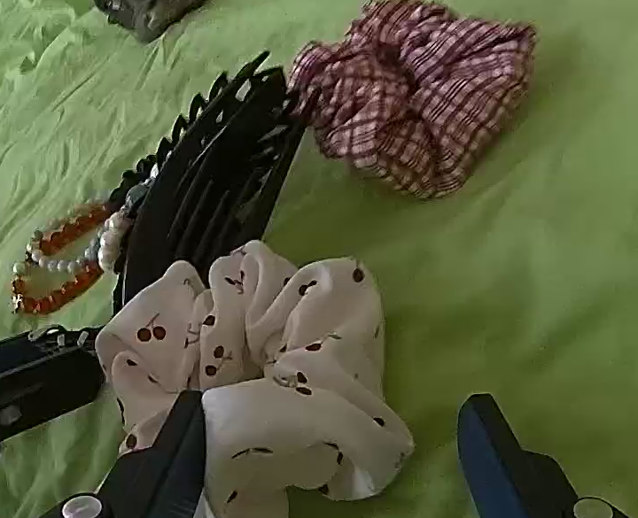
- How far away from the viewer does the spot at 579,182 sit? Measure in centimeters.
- ~14.8cm
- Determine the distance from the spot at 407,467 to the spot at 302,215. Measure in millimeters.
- ~100mm
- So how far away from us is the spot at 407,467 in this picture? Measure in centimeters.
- ~12.4cm
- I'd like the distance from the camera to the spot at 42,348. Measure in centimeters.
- ~18.5cm
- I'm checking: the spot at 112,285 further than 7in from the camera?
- yes
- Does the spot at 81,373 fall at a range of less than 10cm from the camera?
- no
